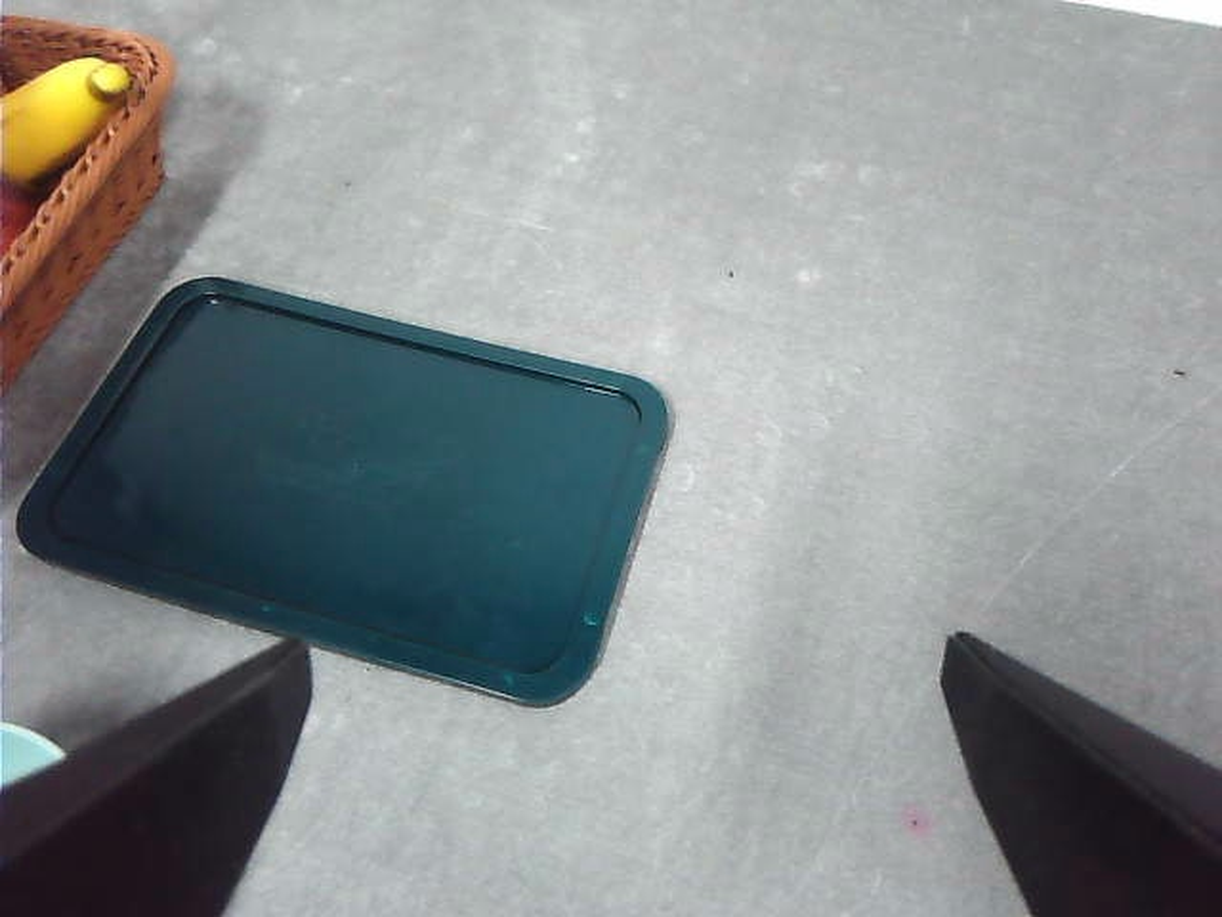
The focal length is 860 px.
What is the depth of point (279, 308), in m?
0.448
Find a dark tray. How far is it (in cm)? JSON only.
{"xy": [363, 480], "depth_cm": 39.9}
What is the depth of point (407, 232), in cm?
48.0
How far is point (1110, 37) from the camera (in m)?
0.560
